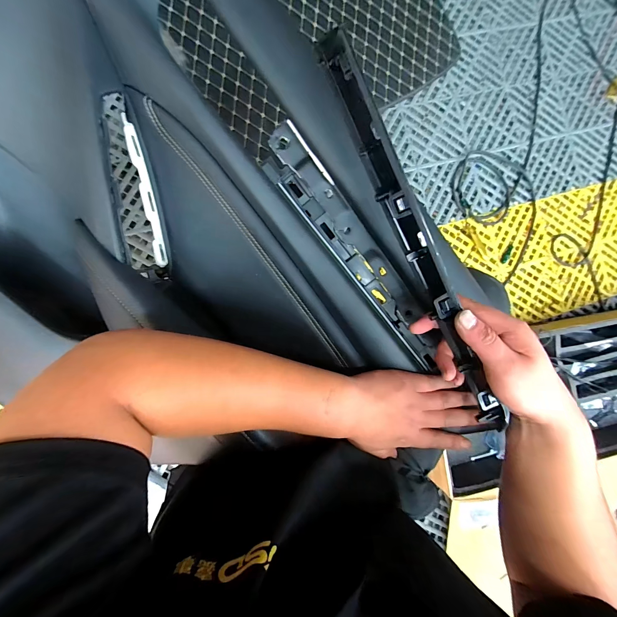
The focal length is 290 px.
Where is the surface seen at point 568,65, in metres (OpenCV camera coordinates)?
(0.964, -0.901, 1.067)

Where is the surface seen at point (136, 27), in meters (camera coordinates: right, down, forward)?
(-0.182, -0.298, 0.305)

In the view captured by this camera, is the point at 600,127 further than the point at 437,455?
Yes

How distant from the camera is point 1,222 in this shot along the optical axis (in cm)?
39.2

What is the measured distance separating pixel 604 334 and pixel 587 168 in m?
0.63

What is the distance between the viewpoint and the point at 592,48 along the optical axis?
42.95 inches

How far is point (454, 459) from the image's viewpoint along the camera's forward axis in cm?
92.6

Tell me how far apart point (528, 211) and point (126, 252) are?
1.23 m

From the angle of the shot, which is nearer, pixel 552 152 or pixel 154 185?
pixel 154 185

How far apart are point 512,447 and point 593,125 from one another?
1.40m

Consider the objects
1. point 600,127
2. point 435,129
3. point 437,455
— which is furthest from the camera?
point 600,127

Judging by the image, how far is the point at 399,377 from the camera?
0.34m

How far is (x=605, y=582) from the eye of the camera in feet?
0.89

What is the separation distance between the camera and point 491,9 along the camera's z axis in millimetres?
1017

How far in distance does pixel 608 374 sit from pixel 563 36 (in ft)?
4.05

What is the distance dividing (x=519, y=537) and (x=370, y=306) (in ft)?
0.98

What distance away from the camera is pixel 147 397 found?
8.15 inches

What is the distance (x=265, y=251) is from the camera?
35.8 cm

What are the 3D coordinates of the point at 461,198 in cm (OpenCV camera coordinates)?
(50.9, -36.6, 95.9)

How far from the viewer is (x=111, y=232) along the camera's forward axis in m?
0.32

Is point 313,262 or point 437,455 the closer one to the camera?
point 313,262

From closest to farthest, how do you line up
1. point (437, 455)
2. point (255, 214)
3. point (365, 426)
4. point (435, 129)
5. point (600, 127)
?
1. point (365, 426)
2. point (255, 214)
3. point (437, 455)
4. point (435, 129)
5. point (600, 127)

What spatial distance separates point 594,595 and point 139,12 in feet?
2.42
